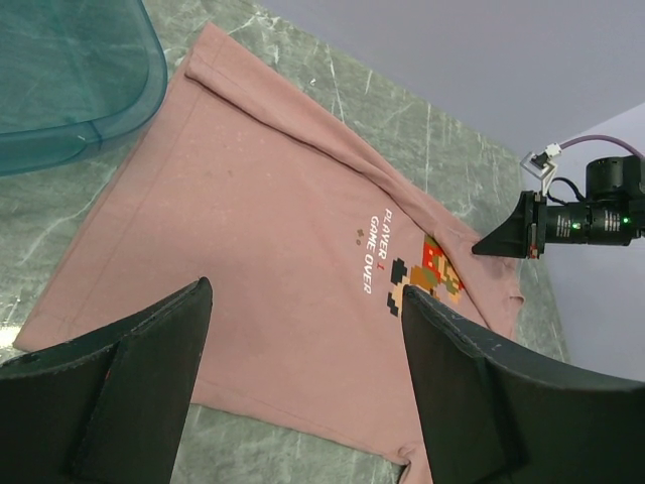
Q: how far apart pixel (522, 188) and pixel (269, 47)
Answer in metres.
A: It's about 0.649 m.
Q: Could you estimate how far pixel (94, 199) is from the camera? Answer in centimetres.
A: It's roughly 32.8 cm from the lens.
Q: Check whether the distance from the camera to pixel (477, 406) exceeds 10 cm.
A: No.
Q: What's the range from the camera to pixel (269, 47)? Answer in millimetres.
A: Approximately 517 mm.
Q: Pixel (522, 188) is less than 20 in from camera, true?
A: No.
